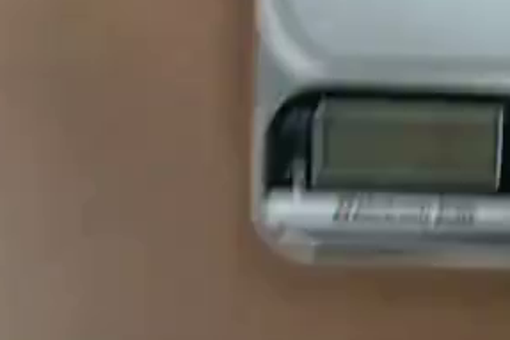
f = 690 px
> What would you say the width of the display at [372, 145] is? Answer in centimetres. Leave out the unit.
2.5
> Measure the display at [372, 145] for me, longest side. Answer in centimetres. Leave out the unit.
5.4
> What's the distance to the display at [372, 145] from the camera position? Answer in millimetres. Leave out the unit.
203
